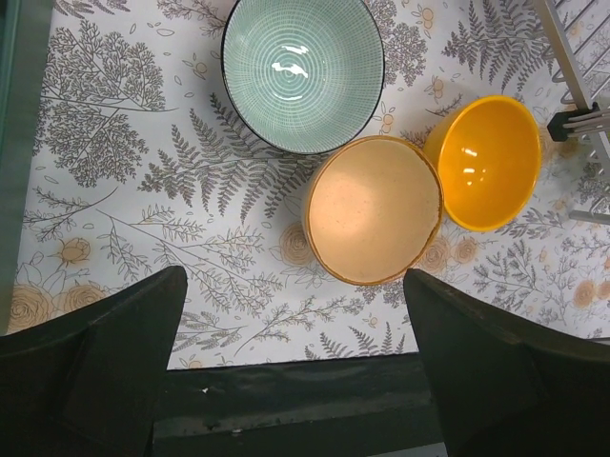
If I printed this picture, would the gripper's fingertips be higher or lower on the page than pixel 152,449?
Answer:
higher
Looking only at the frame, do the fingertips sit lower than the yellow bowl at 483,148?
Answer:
yes
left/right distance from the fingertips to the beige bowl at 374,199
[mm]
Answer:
right: 67 mm
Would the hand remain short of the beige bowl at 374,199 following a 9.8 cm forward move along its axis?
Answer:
yes
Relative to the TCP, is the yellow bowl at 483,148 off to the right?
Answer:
yes
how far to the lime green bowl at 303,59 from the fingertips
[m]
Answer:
0.189 m
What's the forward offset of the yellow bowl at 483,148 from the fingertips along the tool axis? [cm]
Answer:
19.4 cm
